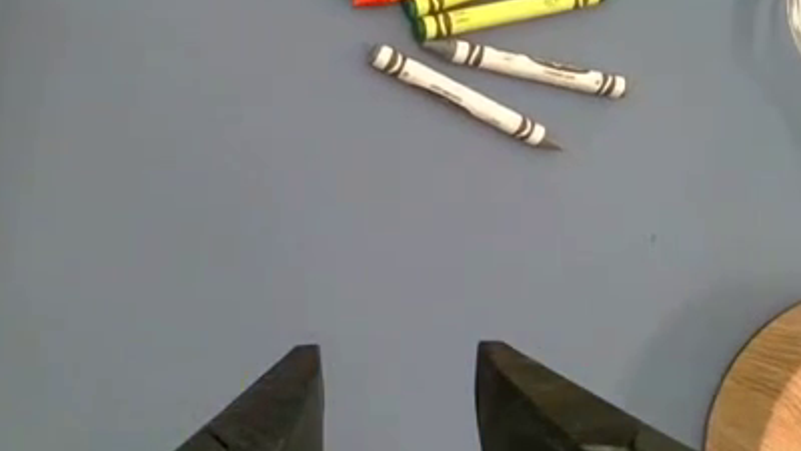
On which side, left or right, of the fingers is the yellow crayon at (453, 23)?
right

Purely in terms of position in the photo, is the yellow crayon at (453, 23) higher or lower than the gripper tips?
higher

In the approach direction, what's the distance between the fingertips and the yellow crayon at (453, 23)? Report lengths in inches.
6.9 inches

